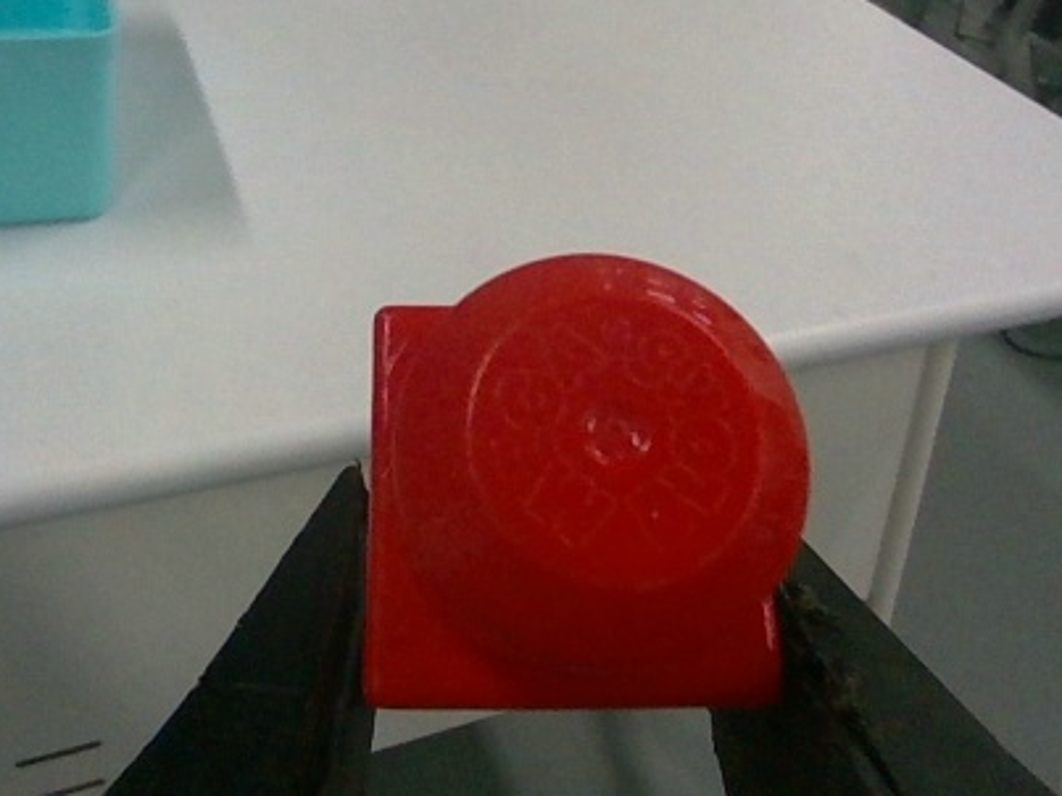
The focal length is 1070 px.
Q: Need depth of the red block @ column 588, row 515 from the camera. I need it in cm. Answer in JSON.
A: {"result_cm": 6.8}
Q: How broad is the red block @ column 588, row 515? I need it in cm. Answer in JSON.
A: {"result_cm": 3.2}
